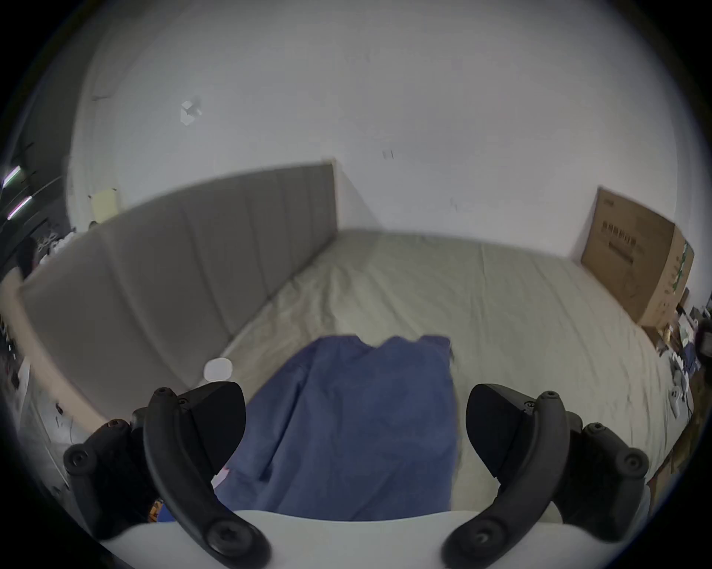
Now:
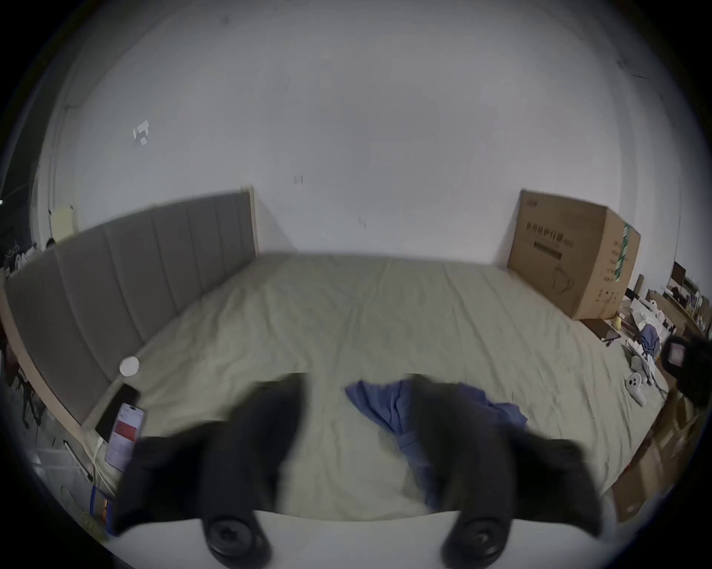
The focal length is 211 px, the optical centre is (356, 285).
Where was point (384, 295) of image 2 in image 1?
[494, 285]
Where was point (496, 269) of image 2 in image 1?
[573, 264]
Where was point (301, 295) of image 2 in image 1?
[414, 279]
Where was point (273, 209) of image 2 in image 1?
[358, 183]
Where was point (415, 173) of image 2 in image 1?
[507, 158]
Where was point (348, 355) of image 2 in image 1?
[488, 350]
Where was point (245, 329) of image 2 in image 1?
[368, 319]
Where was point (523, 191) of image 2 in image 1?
[600, 188]
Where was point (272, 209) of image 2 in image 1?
[356, 182]
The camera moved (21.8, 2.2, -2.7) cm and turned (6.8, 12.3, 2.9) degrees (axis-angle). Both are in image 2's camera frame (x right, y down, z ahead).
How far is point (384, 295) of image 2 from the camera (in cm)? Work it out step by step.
Match in image 1: (494, 285)
Lens distortion: too large to triangulate
Estimated depth ≈ 68.6 cm
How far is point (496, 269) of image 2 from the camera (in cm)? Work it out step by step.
Match in image 1: (573, 264)
Lens distortion: too large to triangulate
Estimated depth ≈ 101.2 cm
